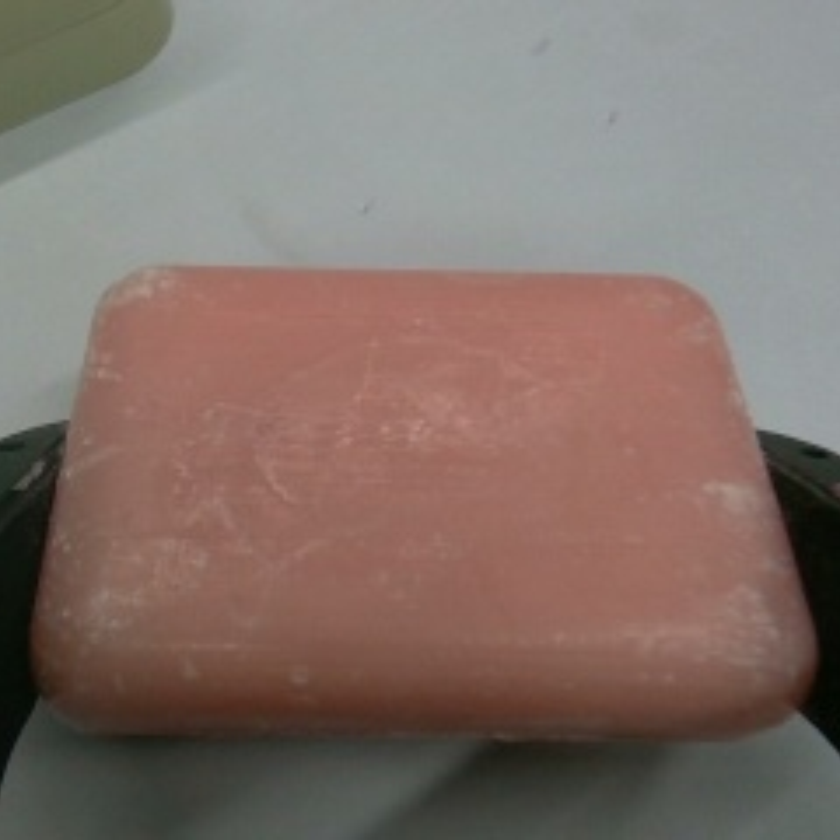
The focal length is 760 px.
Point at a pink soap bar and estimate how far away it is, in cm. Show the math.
Pixel: (418, 516)
Opposite edges: (56, 497), (773, 510)
Apparent size = √((773 − 56)² + (510 − 497)²) = 717 px
Actual size ≈ 6.7 cm
Distance from the camera = focal length × actual size ÷ apparent size = 760 × 6.7 ÷ 717 = 7.1 cm
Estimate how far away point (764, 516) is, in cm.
7.0
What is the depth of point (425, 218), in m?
0.130
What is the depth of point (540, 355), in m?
0.077
